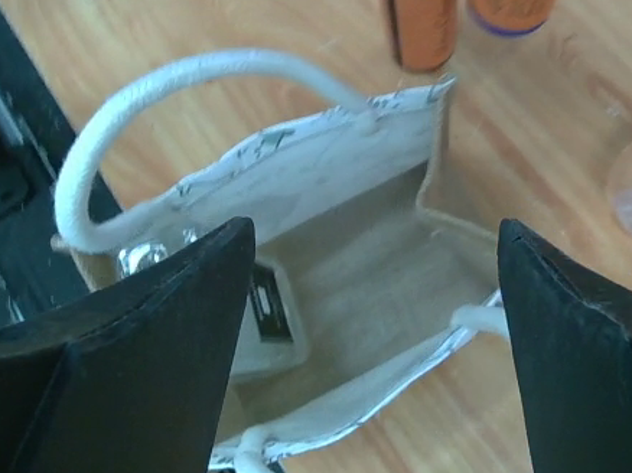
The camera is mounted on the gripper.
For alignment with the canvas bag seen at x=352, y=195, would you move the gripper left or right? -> left
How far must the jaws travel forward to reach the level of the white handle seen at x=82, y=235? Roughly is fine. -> about 3 cm
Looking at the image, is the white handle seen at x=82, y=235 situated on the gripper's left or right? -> left
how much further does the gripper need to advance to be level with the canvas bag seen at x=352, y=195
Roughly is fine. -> about 17 cm
